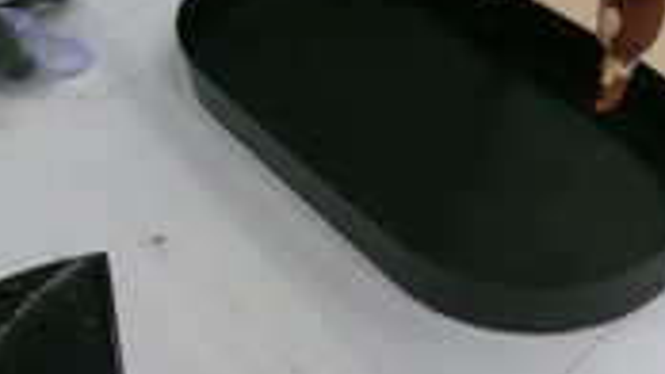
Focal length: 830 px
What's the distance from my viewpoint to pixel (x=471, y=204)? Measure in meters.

The camera is 0.360 m from pixel (x=471, y=204).

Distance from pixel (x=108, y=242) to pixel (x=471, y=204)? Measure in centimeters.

Around 15.8 cm.

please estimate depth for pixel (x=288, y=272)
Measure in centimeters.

About 34.8 cm from the camera.

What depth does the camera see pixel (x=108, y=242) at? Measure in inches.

I'd estimate 14.7 in.

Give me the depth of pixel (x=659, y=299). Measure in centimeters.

About 31.4 cm from the camera.

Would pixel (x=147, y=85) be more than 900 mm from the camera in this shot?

No

